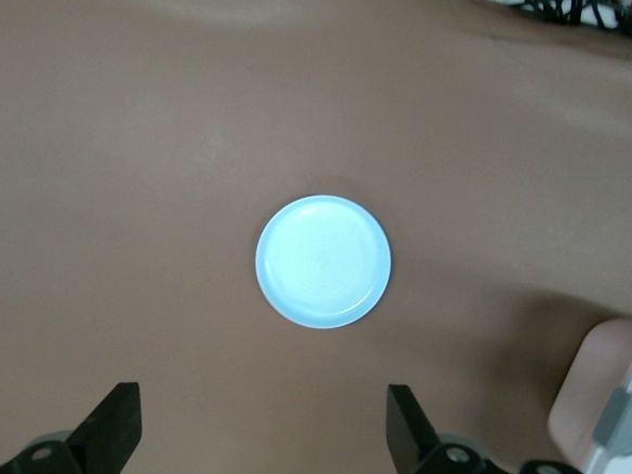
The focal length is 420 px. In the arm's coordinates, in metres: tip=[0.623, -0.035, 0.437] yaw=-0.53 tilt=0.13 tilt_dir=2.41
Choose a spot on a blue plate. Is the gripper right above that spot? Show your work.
Blue plate: at (323, 261)
Where the gripper would land: (321, 273)
Error right in the image ≈ 0.004 m
Error up in the image ≈ 0.017 m
Image right, in the arm's axes = (cos(yaw), sin(yaw)) = (cos(-0.53), sin(-0.53)) = (0.863, -0.506)
Image up, in the arm's axes = (-sin(yaw), cos(yaw)) = (0.506, 0.863)
Move = error right × image right + error up × image up = 0.004 × (0.863, -0.506) + 0.017 × (0.506, 0.863) = (0.012, 0.013) m
New position = tip + move = (0.623, -0.035) + (0.012, 0.013) = (0.635, -0.022) m
Distance to move = √(0.012² + 0.013²) = 0.018 m
Lined up (within 0.02 m)? 0.018 < 0.02, so yes
